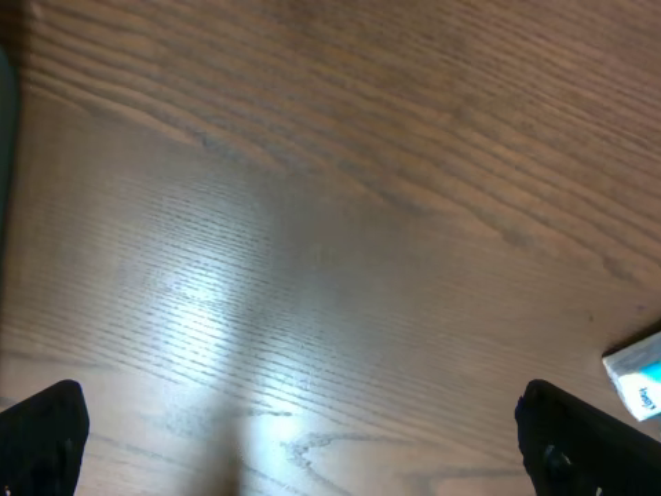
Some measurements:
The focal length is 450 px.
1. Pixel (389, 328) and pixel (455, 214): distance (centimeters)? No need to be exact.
I get 10 cm.
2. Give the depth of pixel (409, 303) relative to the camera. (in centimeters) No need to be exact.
34 cm or so.
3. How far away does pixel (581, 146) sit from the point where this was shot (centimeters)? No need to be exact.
Roughly 32 cm.
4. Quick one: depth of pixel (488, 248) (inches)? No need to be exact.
Somewhere near 13 in.
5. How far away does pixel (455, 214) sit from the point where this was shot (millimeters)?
Pixel (455, 214) sits about 321 mm away.
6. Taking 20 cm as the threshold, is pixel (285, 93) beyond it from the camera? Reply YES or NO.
YES
